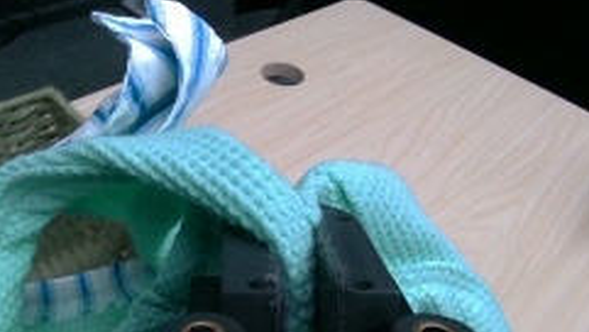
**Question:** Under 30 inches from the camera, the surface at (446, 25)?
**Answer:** No

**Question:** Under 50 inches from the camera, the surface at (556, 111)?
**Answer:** Yes

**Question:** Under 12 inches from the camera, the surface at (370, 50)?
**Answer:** No

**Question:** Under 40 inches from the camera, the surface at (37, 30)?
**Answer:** No

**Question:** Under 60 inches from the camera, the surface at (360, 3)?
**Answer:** Yes

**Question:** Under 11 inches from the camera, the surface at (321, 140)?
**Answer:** No

